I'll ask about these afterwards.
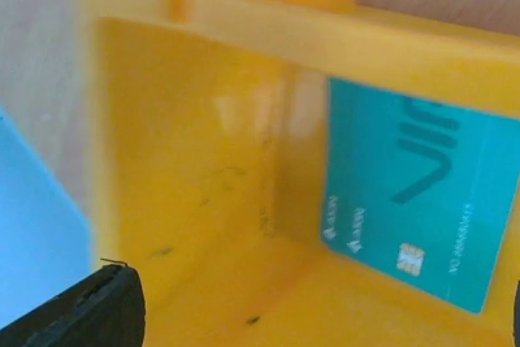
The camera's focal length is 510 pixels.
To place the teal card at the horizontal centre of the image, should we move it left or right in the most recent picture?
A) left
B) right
A) left
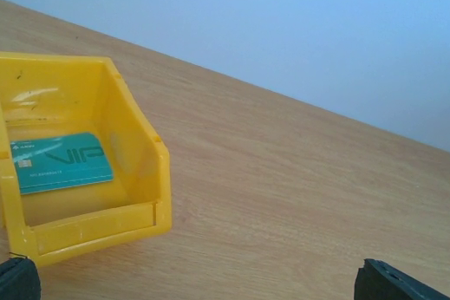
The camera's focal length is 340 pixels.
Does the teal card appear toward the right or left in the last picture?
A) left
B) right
A) left
